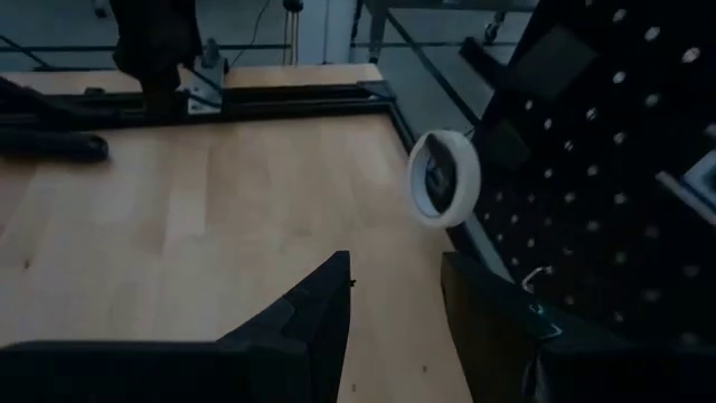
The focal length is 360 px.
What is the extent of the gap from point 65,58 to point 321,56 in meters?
1.52

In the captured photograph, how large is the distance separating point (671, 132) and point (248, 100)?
556mm

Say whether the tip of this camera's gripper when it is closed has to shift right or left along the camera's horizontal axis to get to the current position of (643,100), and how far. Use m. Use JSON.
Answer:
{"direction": "right", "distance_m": 0.188}

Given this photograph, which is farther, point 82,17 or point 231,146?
point 82,17

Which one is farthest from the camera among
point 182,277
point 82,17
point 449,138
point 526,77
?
point 82,17

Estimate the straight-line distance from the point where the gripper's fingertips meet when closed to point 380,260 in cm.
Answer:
33.0

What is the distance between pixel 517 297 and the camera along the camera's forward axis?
0.249 feet

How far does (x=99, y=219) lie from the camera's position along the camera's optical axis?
43.5 cm

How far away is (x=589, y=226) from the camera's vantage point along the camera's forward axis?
0.30 m

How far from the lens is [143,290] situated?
1.243 feet

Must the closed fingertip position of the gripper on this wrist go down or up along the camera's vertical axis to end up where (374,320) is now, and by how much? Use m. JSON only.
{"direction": "down", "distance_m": 0.104}

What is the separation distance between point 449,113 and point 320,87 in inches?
64.39

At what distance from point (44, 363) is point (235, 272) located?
1.274ft

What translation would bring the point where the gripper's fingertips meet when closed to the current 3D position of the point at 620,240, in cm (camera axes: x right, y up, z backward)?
(18.7, -0.9, -16.6)

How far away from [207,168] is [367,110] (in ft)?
0.94

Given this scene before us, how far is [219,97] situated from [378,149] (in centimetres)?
27.0

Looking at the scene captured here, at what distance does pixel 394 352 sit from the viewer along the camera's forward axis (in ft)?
1.18

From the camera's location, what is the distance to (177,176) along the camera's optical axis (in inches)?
19.52

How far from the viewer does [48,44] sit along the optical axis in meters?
2.25

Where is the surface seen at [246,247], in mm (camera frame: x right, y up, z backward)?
(-133, -52, -428)

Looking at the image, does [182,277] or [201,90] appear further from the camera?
[201,90]

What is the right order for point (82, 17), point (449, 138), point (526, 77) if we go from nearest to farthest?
point (526, 77) → point (449, 138) → point (82, 17)

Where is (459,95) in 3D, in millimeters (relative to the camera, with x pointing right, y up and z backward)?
(616, 673, -2282)

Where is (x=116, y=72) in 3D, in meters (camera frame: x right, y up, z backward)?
(-0.443, 0.238, -0.657)

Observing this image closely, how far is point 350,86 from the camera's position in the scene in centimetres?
66.6

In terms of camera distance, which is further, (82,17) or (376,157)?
(82,17)

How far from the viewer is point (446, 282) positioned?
101mm
